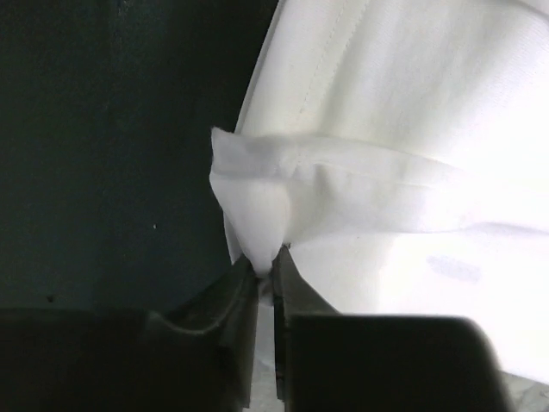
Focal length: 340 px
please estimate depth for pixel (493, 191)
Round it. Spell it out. thirteen centimetres
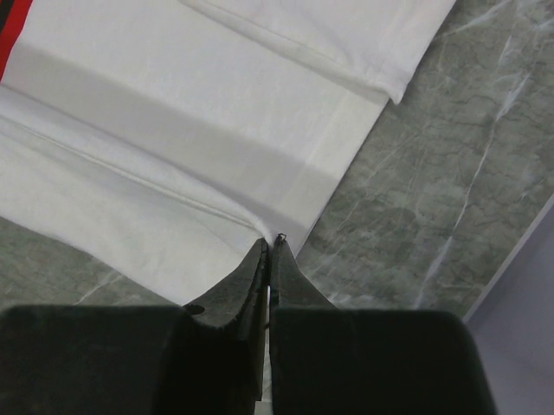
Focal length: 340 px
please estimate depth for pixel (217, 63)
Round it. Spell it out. twenty-one centimetres
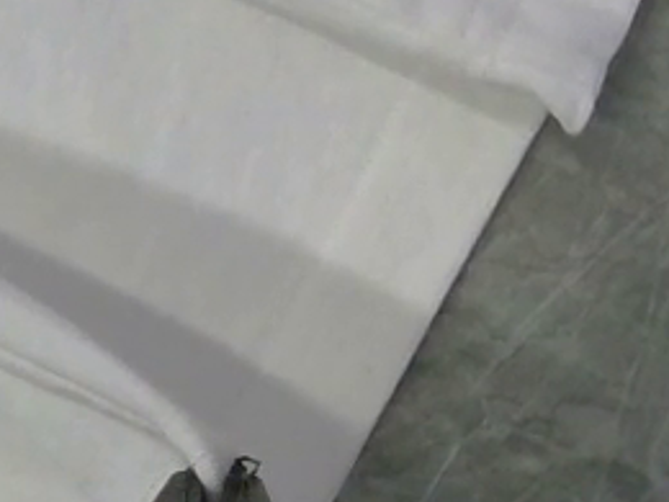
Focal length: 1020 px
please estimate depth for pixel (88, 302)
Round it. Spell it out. twenty centimetres
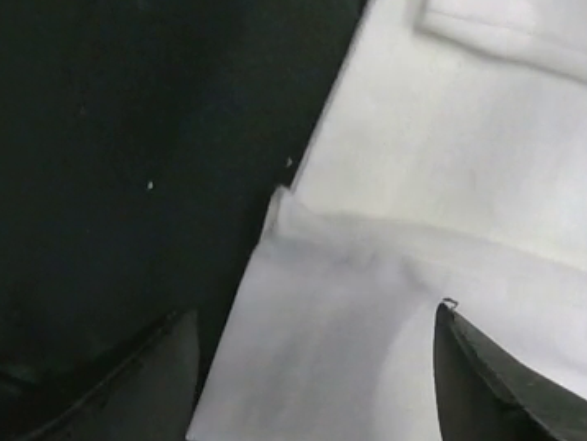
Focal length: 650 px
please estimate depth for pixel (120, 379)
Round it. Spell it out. ten centimetres
